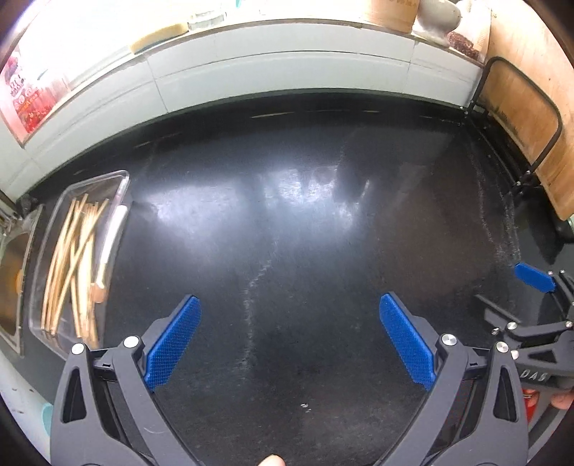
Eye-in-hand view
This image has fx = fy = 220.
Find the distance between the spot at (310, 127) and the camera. ~33.0 cm.
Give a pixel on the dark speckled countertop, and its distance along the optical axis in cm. (305, 222), 25.2 cm
